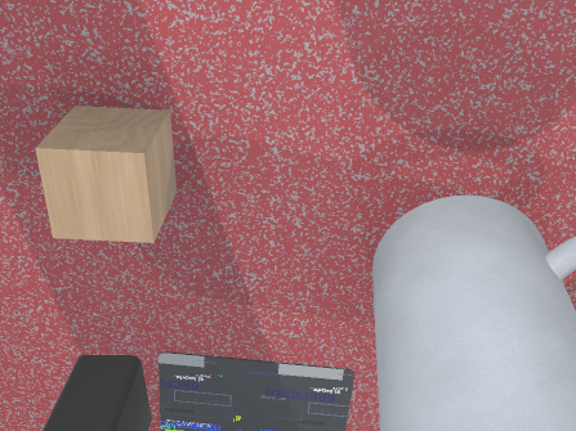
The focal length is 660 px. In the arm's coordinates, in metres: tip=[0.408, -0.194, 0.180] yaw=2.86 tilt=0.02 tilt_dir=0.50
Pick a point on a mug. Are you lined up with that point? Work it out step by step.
Mug: at (513, 372)
Spot straight below the gripper: (374, 65)
Error right in the picture: about 0.034 m
Error up in the picture: about -0.050 m
Picture right, in the arm's axes = (cos(yaw), sin(yaw)) = (cos(2.86), sin(2.86)) = (-0.961, 0.278)
Picture up, in the arm's axes = (-sin(yaw), cos(yaw)) = (-0.278, -0.961)
Move = error right * picture right + error up * picture up = 0.034 * (-0.961, 0.278) + (-0.050) * (-0.278, -0.961) = (-0.019, 0.058) m
New position = tip + move = (0.408, -0.194) + (-0.019, 0.058) = (0.389, -0.136) m
Distance to move = sqrt((-0.019)^2 + 0.058^2) = 0.061 m
Lined up (within 0.02 m)? 0.061 >= 0.02, so no
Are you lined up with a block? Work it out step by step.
Block: at (108, 174)
Spot straight below the gripper: (374, 65)
Error right in the picture: about -0.084 m
Error up in the picture: about -0.024 m
Picture right, in the arm's axes = (cos(yaw), sin(yaw)) = (cos(2.86), sin(2.86)) = (-0.961, 0.278)
Picture up, in the arm's axes = (-sin(yaw), cos(yaw)) = (-0.278, -0.961)
Move = error right * picture right + error up * picture up = -0.084 * (-0.961, 0.278) + (-0.024) * (-0.278, -0.961) = (0.087, 0.000) m
New position = tip + move = (0.408, -0.194) + (0.087, 0.000) = (0.495, -0.194) m
Distance to move = sqrt(0.087^2 + 0.000^2) = 0.087 m
Lined up (within 0.02 m)? 0.087 >= 0.02, so no
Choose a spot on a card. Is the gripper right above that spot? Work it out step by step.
Card: at (254, 402)
Spot straight below the gripper: (374, 65)
Error right in the picture: about -0.049 m
Error up in the picture: about -0.160 m
Picture right, in the arm's axes = (cos(yaw), sin(yaw)) = (cos(2.86), sin(2.86)) = (-0.961, 0.278)
Picture up, in the arm's axes = (-sin(yaw), cos(yaw)) = (-0.278, -0.961)
Move = error right * picture right + error up * picture up = -0.049 * (-0.961, 0.278) + (-0.160) * (-0.278, -0.961) = (0.092, 0.140) m
New position = tip + move = (0.408, -0.194) + (0.092, 0.140) = (0.500, -0.054) m
Distance to move = sqrt(0.092^2 + 0.140^2) = 0.168 m
Lined up (within 0.02 m)? 0.168 >= 0.02, so no
